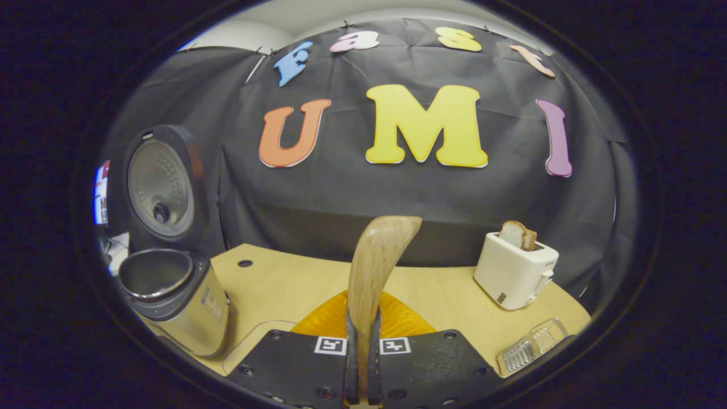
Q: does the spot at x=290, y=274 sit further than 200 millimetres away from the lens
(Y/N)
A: Y
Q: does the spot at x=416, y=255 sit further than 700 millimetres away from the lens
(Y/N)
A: N
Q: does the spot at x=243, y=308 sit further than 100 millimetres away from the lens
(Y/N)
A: Y
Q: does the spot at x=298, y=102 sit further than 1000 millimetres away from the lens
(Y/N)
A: N
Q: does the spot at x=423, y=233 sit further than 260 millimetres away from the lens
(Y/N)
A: Y
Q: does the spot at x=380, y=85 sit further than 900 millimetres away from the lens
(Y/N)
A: N
